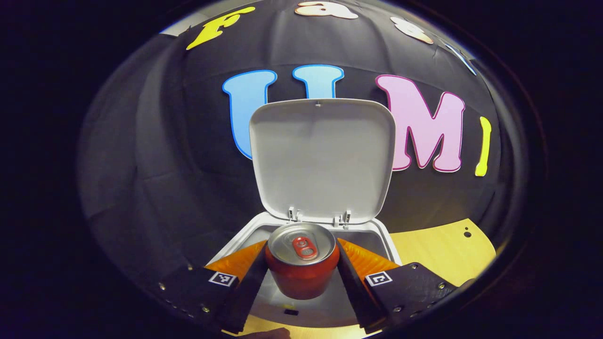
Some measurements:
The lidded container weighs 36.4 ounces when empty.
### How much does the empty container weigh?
36.4 ounces

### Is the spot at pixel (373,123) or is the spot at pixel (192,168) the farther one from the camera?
spot at pixel (192,168)

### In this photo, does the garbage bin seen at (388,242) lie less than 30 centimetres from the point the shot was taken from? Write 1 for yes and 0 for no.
1

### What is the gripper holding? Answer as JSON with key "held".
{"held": "drink can"}

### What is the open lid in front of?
The open lid is in front of a dark cloth with letters on it.

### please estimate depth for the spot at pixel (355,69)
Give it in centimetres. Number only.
28.8

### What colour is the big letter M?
Pink

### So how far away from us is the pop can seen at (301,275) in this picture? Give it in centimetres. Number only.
8.5

